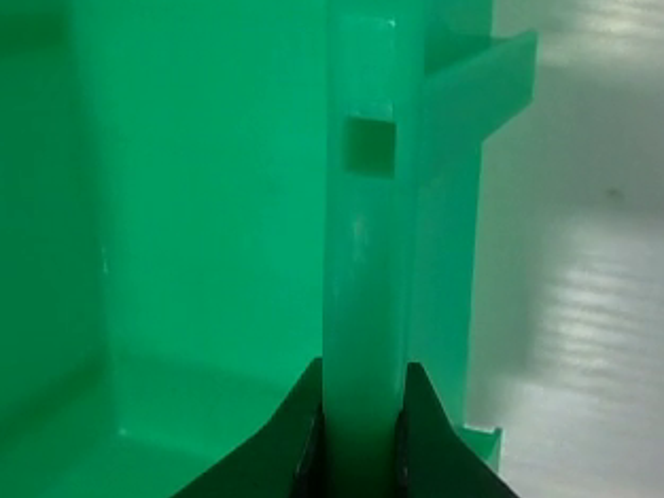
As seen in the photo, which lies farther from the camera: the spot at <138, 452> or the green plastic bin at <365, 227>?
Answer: My answer is the spot at <138, 452>.
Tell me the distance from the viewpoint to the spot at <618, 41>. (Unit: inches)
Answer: Its depth is about 7.1 inches.
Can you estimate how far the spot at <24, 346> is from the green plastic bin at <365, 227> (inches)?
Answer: 5.2 inches or so.
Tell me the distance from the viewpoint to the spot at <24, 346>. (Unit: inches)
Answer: 8.1 inches from the camera.
